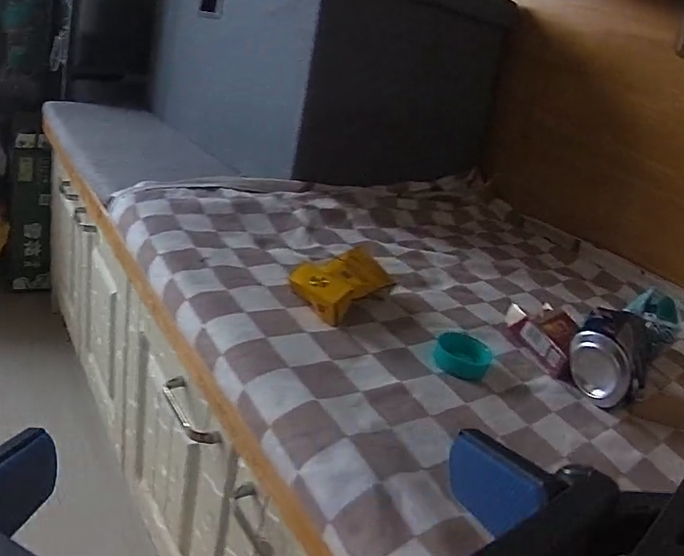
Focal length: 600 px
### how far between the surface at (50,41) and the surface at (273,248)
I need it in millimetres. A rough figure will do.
1335 mm

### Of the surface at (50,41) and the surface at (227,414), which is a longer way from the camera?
the surface at (50,41)

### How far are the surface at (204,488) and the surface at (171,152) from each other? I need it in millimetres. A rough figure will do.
587 mm

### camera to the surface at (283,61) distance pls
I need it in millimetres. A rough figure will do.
777 mm

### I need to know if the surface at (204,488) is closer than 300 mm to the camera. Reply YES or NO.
NO

